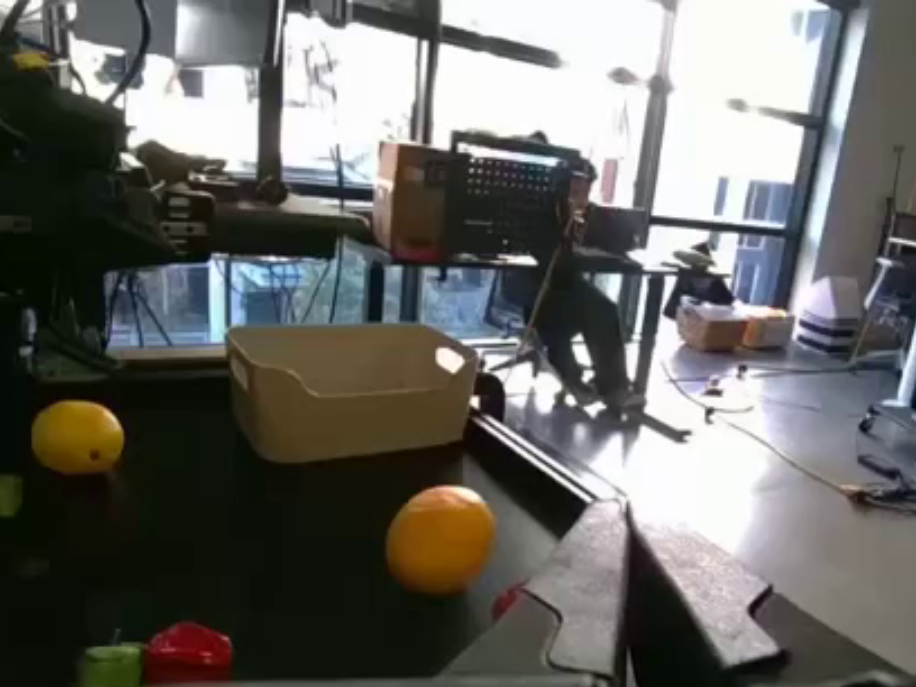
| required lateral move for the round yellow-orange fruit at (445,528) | left |
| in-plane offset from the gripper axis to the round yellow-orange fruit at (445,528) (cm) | left: 7.8 and down: 14.9 |
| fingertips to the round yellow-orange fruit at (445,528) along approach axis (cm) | 25.5 |
